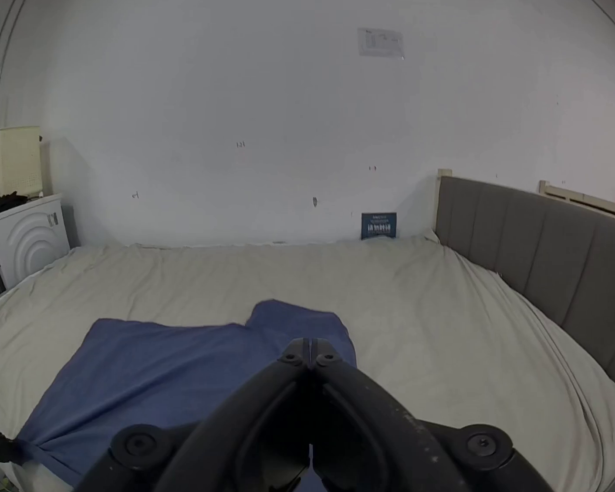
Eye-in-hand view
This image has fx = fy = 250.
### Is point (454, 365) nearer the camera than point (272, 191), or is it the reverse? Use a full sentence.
Between point (454, 365) and point (272, 191), the one closer to the camera is point (454, 365).

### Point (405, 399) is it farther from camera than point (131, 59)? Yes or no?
No.

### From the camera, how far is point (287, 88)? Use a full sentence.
Looking through the camera, point (287, 88) is about 0.965 m away.

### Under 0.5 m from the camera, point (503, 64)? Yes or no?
No.

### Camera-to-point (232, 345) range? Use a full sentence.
From the lens, point (232, 345) is about 0.479 m away.

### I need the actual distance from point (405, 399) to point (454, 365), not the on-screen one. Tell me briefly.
Straight-line distance, point (405, 399) to point (454, 365): 0.125 m.

